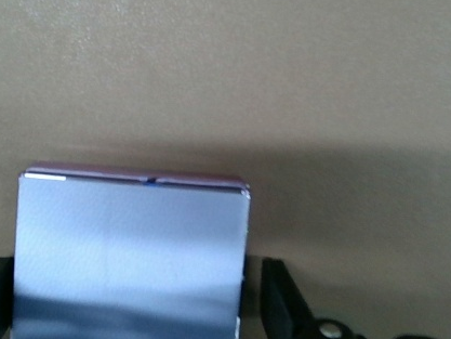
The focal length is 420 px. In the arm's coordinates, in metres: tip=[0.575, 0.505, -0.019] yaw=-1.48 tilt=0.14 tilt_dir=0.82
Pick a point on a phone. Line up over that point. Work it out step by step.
Phone: pixel (130, 269)
Where the gripper would land: (142, 270)
Gap right in the image ~ 0.001 m
Gap up in the image ~ 0.013 m
Image right, in the arm's axes = (cos(yaw), sin(yaw)) = (cos(-1.48), sin(-1.48)) = (0.091, -0.996)
Image up, in the arm's axes = (-sin(yaw), cos(yaw)) = (0.996, 0.091)
Move = gap right * image right + gap up * image up = 0.001 * (0.091, -0.996) + 0.013 * (0.996, 0.091) = (0.013, 0.000) m
Target = tip + move = (0.575, 0.505) + (0.013, 0.000) = (0.588, 0.505) m
Distance to move = sqrt(0.013**2 + 0.000**2) = 0.013 m
Lined up to begin with (within 0.02 m)? 0.013 < 0.02, so yes
